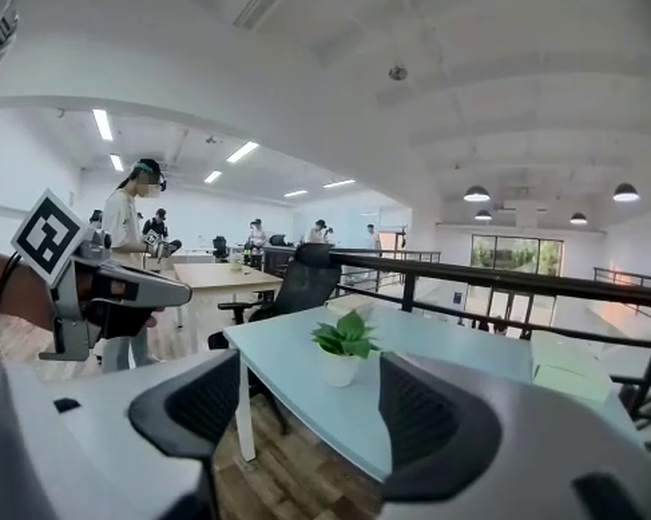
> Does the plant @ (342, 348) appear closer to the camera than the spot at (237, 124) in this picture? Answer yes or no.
yes
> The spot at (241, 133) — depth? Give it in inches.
The spot at (241, 133) sits about 68.3in away.
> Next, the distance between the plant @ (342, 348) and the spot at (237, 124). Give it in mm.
Somewhere around 2127mm.
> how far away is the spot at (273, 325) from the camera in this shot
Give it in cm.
74.2cm, roughly.
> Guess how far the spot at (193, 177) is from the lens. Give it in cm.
It's 539.5cm away.
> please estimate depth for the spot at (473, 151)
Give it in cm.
385.1cm, roughly.
